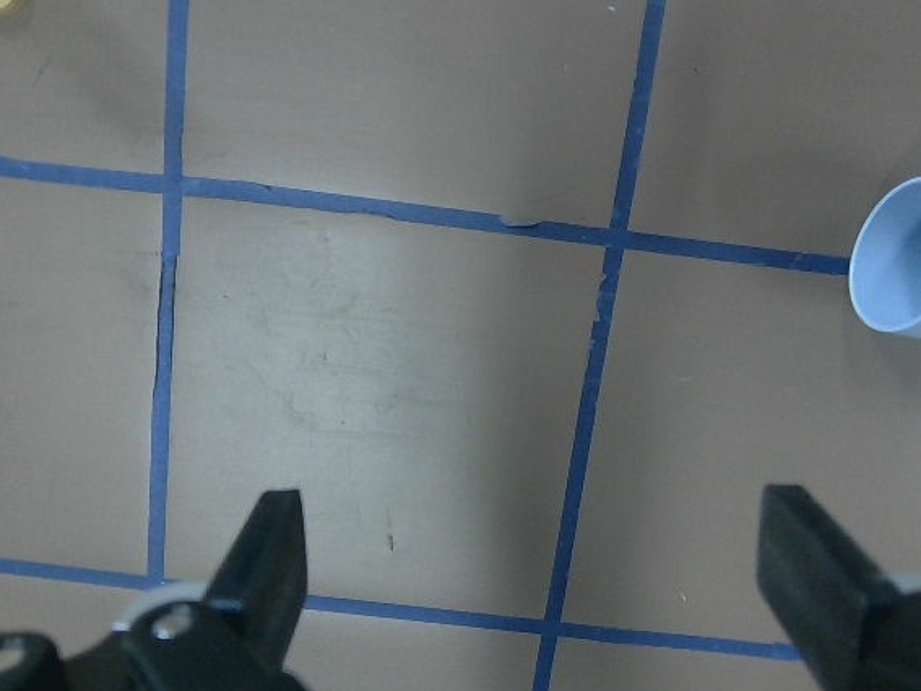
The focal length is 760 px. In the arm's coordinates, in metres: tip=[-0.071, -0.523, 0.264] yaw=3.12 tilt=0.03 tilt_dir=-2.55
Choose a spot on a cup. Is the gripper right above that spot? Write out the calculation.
Cup: pixel (915, 267)
Going straight down, the gripper lands at: (496, 301)
Error right in the picture ~ 0.225 m
Error up in the picture ~ 0.017 m
Picture right, in the arm's axes = (cos(yaw), sin(yaw)) = (cos(3.12), sin(3.12)) = (-1.000, 0.022)
Picture up, in the arm's axes = (-sin(yaw), cos(yaw)) = (-0.022, -1.000)
Move = error right * picture right + error up * picture up = 0.225 * (-1.000, 0.022) + 0.017 * (-0.022, -1.000) = (-0.225, -0.012) m
New position = tip + move = (-0.071, -0.523) + (-0.225, -0.012) = (-0.296, -0.535) m
Distance to move = sqrt((-0.225)**2 + (-0.012)**2) = 0.225 m
Lined up (within 0.02 m)? 0.225 >= 0.02, so no
